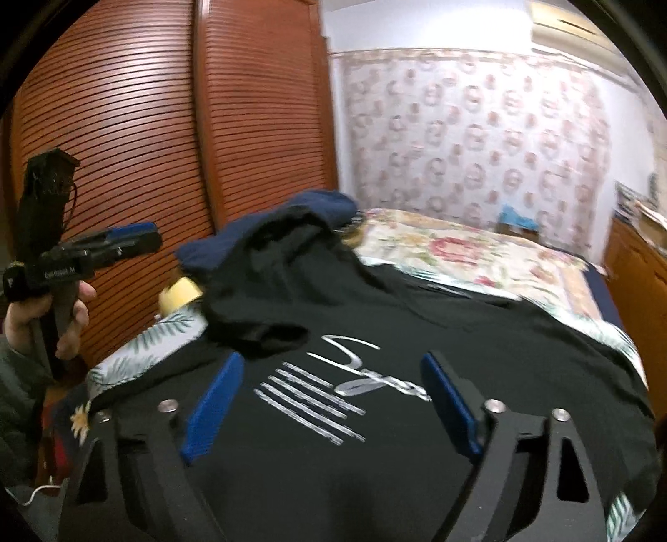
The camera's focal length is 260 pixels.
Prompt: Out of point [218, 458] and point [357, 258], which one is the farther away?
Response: Point [357, 258].

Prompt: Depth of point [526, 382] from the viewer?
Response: Point [526, 382] sits about 18.3 cm away.

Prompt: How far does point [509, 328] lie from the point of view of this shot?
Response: Somewhere near 24.4 cm.

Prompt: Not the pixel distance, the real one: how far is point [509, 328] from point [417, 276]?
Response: Best guess: 15.7 cm.

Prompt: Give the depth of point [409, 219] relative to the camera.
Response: I'd say 134.2 cm.

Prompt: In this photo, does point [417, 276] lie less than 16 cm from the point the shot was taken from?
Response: No

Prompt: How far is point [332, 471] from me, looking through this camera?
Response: 15.1 cm or so.

